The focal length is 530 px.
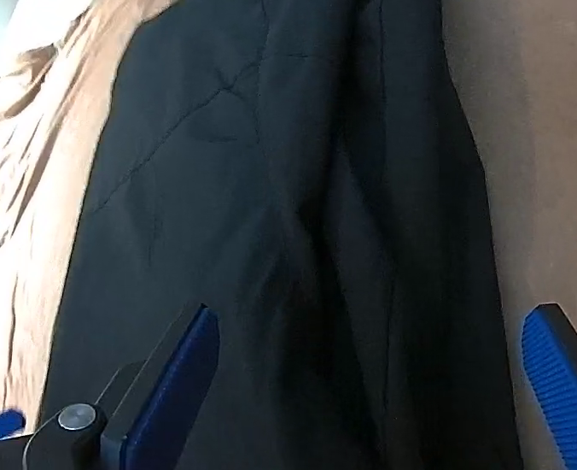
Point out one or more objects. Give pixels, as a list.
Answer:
- garment (292, 238)

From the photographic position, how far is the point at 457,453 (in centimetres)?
13.9

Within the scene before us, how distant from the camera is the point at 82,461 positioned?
2.88 inches

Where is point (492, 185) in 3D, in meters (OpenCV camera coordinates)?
(0.068, -0.016, 0.170)

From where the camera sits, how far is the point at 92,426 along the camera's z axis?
0.080m

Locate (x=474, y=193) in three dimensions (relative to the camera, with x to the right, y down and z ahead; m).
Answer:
(0.062, -0.013, 0.171)

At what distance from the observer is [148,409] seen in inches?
3.42

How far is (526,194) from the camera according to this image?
157 mm

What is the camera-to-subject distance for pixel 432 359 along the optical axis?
15.4 centimetres

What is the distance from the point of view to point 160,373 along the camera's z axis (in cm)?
9.7

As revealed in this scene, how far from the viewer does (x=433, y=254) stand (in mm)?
162
